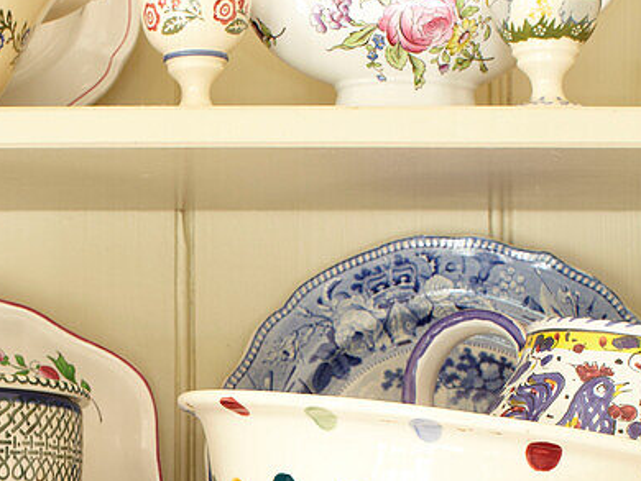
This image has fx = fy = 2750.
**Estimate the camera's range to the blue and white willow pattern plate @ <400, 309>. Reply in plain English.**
The depth of the blue and white willow pattern plate @ <400, 309> is 1.51 metres.

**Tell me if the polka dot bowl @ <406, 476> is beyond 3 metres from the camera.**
No

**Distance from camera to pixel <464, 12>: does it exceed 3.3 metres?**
No

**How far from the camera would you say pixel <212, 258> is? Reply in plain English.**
From the look of it, pixel <212, 258> is 1.53 metres from the camera.

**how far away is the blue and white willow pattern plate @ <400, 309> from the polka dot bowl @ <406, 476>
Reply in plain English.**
The estimated distance from the blue and white willow pattern plate @ <400, 309> to the polka dot bowl @ <406, 476> is 0.26 metres.

